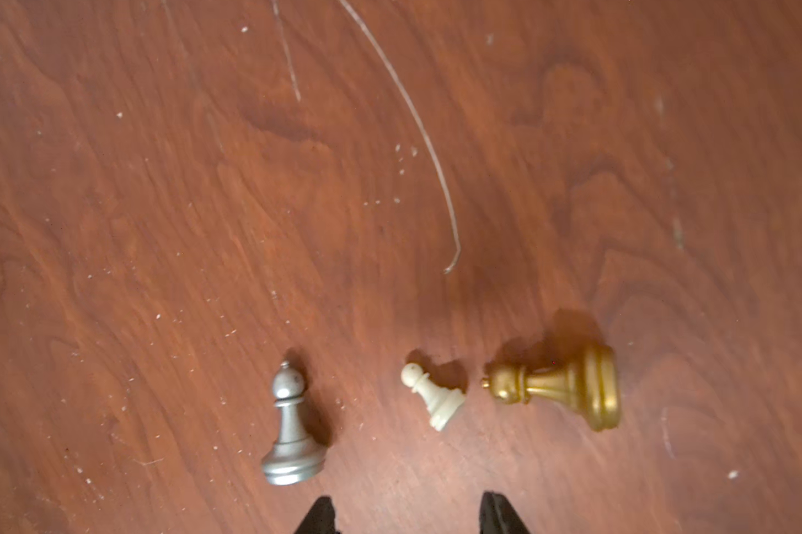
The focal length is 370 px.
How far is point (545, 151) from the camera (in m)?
0.115
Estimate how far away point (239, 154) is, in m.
0.142
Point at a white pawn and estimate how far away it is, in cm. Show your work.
Position in the image: (444, 400)
Opposite edges: (401, 373), (453, 414)
Size in pixels = √((453 - 401)² + (414 - 373)²) = 66 px
Physical size ≈ 2.3 cm
Depth = focal length × physical size / size in pixels = 370 × 2.3 / 66 = 12.9 cm
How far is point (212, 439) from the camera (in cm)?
17.3
